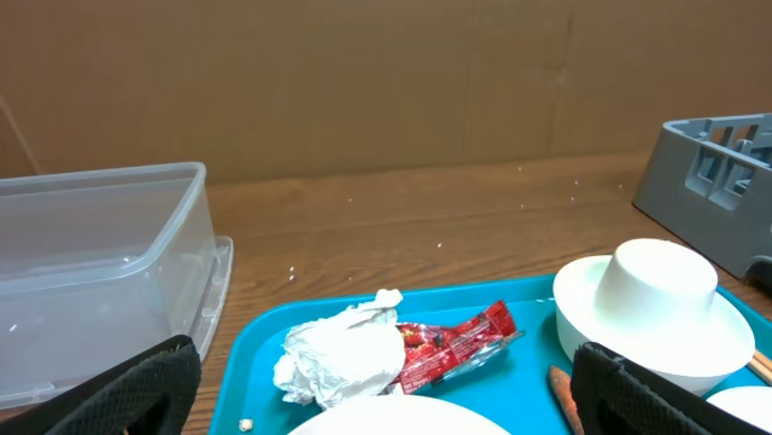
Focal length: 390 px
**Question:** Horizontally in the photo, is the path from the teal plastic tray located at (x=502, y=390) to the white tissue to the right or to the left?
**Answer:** left

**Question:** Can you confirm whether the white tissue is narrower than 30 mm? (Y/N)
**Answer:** N

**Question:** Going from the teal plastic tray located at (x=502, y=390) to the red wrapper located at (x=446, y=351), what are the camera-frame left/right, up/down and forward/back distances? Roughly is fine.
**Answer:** left: 37 mm, up: 25 mm, forward: 9 mm

